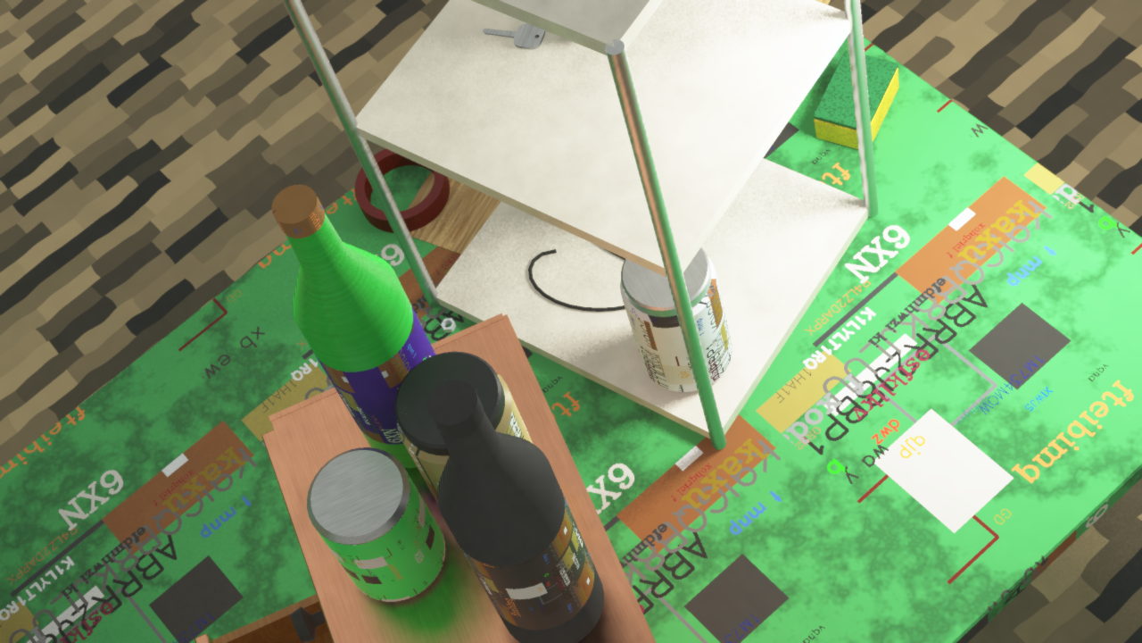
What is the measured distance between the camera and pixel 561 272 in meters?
1.911

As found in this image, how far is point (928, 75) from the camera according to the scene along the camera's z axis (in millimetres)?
2826

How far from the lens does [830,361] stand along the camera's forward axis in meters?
1.820

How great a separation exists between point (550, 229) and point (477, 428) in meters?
0.837

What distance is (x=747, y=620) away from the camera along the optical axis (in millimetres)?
1702

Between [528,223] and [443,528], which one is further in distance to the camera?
[528,223]

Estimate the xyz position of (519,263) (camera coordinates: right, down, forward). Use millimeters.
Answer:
(-52, -59, 1926)

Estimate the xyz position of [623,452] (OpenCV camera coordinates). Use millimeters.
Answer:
(50, 125, 1812)

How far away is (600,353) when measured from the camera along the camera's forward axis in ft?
6.083

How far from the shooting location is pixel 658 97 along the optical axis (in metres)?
1.634

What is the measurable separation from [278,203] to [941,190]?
88.3 centimetres

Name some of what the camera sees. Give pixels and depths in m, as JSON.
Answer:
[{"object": "can", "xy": [376, 524], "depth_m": 1.297}]

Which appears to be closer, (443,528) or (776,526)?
(443,528)

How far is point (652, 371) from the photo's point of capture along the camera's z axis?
1797 mm

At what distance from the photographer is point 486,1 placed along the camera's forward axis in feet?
4.427

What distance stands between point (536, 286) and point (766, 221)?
0.782 feet

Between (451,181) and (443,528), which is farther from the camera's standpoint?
(451,181)

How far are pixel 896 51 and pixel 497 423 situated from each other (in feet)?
5.638
